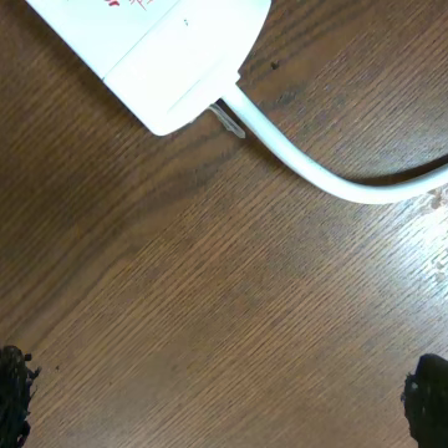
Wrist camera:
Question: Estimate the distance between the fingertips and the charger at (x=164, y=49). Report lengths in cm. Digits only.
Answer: 10.7

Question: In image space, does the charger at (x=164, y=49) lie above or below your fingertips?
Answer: above

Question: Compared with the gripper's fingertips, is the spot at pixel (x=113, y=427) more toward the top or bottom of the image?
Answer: bottom

